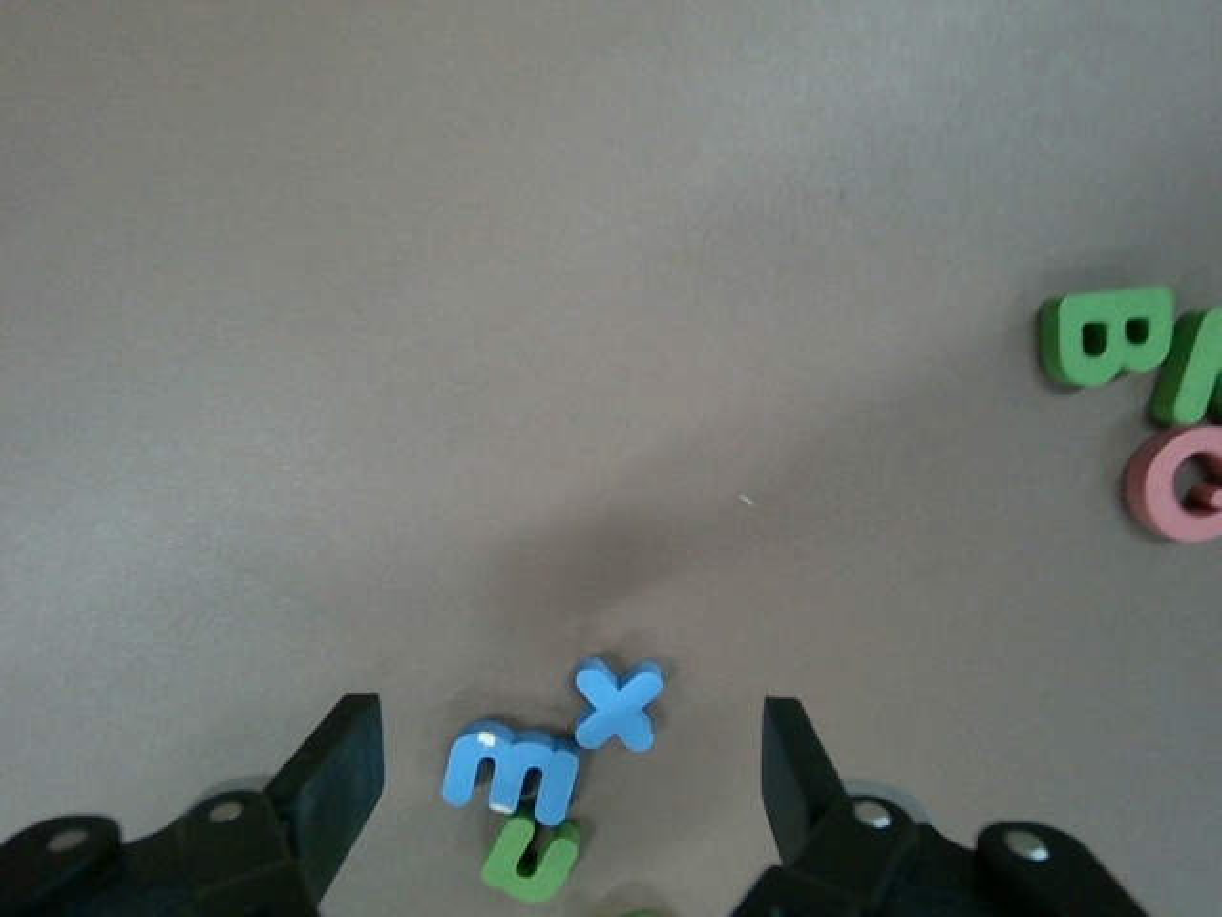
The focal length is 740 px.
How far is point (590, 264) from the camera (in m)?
0.199
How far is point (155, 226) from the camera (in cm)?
19.5
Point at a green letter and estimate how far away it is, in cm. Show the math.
Location: (1096, 335)
Opposite edges: (1042, 343), (1171, 333)
Size in pixels = √((1171 - 1042)² + (343 - 333)²) = 129 px
True size ≈ 3.3 cm
Distance = focal length × true size / size in pixels = 740 × 3.3 / 129 = 18.9 cm
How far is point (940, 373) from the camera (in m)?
0.205
